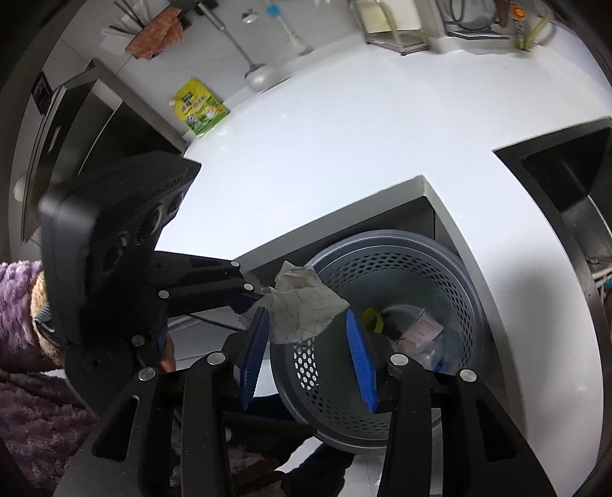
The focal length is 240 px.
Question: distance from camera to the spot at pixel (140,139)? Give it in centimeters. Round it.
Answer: 54 centimetres.

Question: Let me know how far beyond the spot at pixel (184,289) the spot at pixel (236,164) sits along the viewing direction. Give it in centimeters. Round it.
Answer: 26 centimetres.

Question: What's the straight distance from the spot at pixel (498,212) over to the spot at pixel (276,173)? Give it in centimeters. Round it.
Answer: 29 centimetres.

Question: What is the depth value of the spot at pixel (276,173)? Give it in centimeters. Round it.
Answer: 32 centimetres.

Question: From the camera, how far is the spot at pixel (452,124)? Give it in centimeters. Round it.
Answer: 22 centimetres.

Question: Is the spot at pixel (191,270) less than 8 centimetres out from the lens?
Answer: Nope.

